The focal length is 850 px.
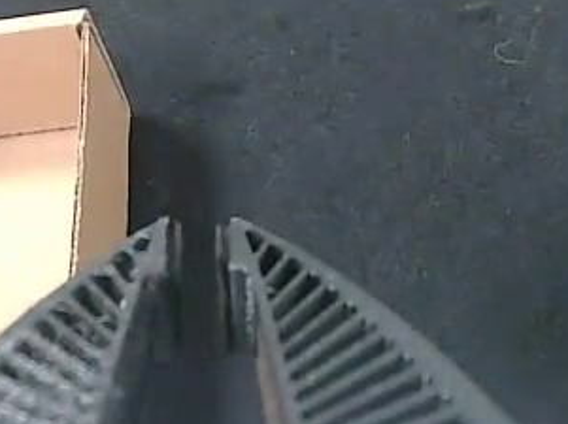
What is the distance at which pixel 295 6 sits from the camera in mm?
296

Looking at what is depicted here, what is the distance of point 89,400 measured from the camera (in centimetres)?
9.6

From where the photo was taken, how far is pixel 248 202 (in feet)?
0.861

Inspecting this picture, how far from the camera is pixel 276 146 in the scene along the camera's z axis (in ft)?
0.887

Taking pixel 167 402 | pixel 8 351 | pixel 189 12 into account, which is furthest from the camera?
pixel 189 12

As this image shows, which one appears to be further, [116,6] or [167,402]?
[116,6]

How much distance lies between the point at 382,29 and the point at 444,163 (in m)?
0.055

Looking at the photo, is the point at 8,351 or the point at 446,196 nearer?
the point at 8,351

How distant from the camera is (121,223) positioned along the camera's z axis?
0.818 feet

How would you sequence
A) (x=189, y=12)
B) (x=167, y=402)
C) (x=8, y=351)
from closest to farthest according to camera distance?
1. (x=8, y=351)
2. (x=167, y=402)
3. (x=189, y=12)

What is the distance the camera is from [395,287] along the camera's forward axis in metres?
0.243

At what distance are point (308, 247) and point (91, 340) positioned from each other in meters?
0.150

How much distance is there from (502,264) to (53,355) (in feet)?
0.541

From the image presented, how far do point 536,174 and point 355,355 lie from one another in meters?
0.165

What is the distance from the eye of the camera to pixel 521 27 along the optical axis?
0.276 metres

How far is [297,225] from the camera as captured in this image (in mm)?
256

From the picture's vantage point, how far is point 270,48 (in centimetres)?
28.9

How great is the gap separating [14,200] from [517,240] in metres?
0.157

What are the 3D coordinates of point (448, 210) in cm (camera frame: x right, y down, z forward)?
(4.7, -0.1, 25.2)

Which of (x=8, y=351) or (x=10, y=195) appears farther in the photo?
(x=10, y=195)

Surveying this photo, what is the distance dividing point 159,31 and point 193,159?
0.058 meters

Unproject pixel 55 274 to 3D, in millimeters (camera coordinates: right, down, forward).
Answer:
(-69, 19, 262)

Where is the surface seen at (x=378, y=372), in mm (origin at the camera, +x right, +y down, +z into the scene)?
(11, 18, 102)
